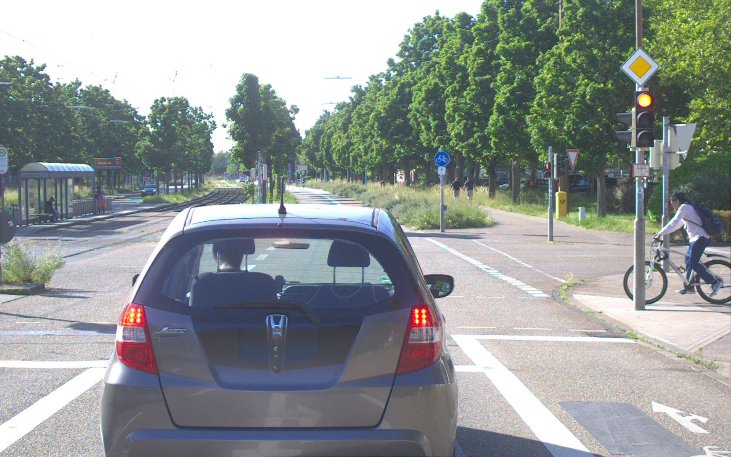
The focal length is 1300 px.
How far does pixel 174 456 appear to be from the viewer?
225 inches

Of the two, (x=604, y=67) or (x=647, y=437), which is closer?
(x=647, y=437)

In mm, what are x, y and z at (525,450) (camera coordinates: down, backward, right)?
(1435, -8308, 1038)

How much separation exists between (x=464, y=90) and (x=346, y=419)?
7282cm

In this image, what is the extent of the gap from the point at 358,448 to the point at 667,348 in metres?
9.71

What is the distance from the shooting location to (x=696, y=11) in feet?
190

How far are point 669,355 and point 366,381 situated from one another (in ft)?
28.9

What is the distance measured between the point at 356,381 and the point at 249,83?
51.5 meters

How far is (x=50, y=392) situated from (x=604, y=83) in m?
43.0

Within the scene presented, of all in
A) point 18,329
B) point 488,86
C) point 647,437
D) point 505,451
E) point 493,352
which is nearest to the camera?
point 505,451

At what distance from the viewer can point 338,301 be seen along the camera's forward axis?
283 inches

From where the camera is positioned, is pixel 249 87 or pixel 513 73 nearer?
pixel 249 87

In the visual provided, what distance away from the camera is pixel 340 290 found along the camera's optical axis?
22.2 ft

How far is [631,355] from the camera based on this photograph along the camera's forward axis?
13741 mm

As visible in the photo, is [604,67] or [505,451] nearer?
[505,451]

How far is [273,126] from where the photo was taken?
5651cm

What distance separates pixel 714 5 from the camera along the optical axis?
57.0 metres

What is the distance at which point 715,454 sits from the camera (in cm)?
822

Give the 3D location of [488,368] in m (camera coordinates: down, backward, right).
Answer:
(1.38, -12.47, 1.20)

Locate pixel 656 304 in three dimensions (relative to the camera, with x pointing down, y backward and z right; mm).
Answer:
(1188, -19399, 4370)

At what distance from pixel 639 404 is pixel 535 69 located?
5779 cm

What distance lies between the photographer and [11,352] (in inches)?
523

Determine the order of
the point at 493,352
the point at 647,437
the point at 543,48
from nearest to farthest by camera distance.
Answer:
the point at 647,437, the point at 493,352, the point at 543,48
